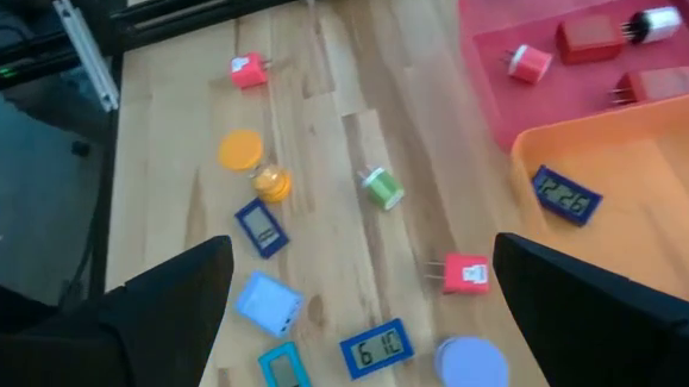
Which border of the image, left or right, is nearer to the red charger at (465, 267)?
Answer:
right
Measuring the red charger's sideways offset from the gripper along the camera's right-to-left axis, is it positive or negative?
Answer:
negative
